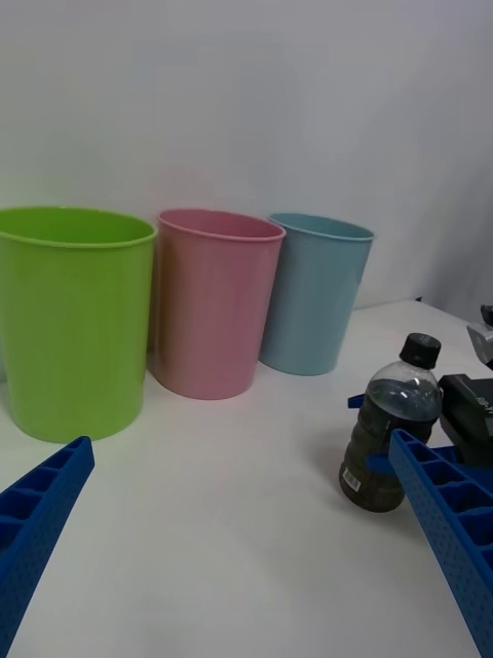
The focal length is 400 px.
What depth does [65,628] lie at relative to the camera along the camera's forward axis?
0.257 meters

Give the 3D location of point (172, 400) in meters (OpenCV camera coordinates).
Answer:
(-0.092, 0.087, 0.506)

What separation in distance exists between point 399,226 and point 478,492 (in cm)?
87.2

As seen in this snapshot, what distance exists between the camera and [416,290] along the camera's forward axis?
3.443 ft

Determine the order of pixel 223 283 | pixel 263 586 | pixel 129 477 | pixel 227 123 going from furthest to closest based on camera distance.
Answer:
1. pixel 227 123
2. pixel 223 283
3. pixel 129 477
4. pixel 263 586

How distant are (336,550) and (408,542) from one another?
71 millimetres

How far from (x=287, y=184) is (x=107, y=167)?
0.950ft

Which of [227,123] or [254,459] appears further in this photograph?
[227,123]

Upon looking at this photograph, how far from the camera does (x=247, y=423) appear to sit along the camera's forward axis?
0.492 meters

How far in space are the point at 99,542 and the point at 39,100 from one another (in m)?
0.431

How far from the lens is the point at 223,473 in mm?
408

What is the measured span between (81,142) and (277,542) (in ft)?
1.521

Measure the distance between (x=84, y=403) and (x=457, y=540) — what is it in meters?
0.369

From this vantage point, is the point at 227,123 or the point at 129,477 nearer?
the point at 129,477

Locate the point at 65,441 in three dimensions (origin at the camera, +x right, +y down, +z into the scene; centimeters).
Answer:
(-18.2, 11.2, 40.6)

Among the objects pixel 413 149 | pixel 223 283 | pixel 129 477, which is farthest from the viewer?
pixel 413 149

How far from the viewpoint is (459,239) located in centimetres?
107.7

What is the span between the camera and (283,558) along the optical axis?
0.331 m

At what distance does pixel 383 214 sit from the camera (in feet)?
2.744

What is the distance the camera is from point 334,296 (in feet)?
1.867

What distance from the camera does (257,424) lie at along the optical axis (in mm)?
494

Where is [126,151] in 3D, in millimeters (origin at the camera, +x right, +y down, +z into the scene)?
(-144, -218, 489)
